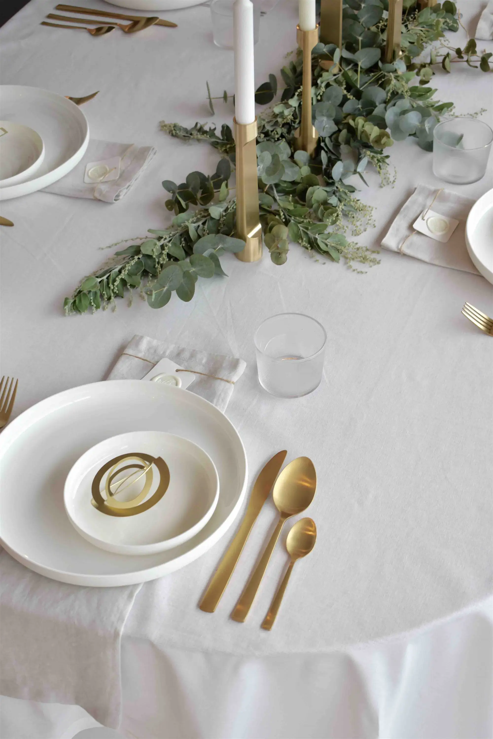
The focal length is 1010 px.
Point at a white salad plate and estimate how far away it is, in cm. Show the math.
Position in the image: (155, 519)
Edges: (65, 508), (217, 481)
Span in pixels = sqrt((217 - 65)^2 + (508 - 481)^2) = 154 px
Actual span: about 16.0 cm
Depth = focal length * actual span / span in pixels = 1010 * 16.0 / 154 = 104.9 cm
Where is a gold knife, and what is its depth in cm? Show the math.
Position in the image: (242, 533)
Edges: (206, 612), (284, 449)
Span in pixels = sqrt((284 - 206)^2 + (612 - 449)^2) = 181 px
Actual span: about 18.8 cm
Depth = focal length * actual span / span in pixels = 1010 * 18.8 / 181 = 104.9 cm
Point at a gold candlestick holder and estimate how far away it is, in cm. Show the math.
Position in the image: (247, 192)
Edges: (245, 124), (250, 260)
Span in pixels = sqrt((250 - 245)^2 + (260 - 124)^2) = 136 px
Actual span: about 17.7 cm
Depth = focal length * actual span / span in pixels = 1010 * 17.7 / 136 = 131.4 cm
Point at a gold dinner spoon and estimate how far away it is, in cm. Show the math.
Position in the image: (287, 507)
Edges: (237, 619), (307, 457)
Span in pixels = sqrt((307 - 237)^2 + (619 - 457)^2) = 176 px
Actual span: about 19.0 cm
Depth = focal length * actual span / span in pixels = 1010 * 19.0 / 176 = 109.0 cm
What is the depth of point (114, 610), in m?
0.99
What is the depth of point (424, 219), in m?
1.40
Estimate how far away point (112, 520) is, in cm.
103.0
